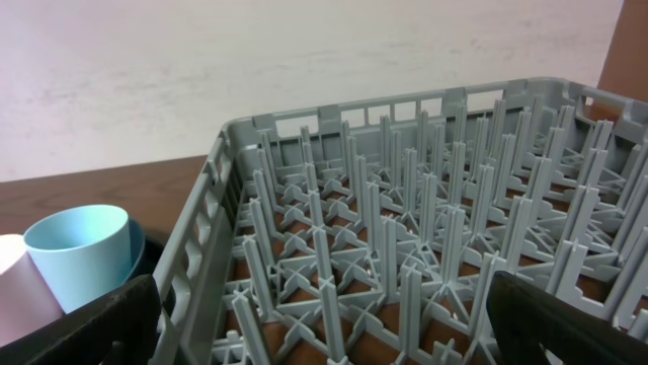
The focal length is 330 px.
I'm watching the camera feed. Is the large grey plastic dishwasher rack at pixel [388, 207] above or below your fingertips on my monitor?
above
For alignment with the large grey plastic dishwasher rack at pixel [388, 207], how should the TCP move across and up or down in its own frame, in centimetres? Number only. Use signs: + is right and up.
[8.1, -12.8]
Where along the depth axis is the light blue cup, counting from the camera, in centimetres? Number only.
26.2
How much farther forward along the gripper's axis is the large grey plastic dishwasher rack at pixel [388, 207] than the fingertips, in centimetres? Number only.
28.7
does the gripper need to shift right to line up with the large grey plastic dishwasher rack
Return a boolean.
true
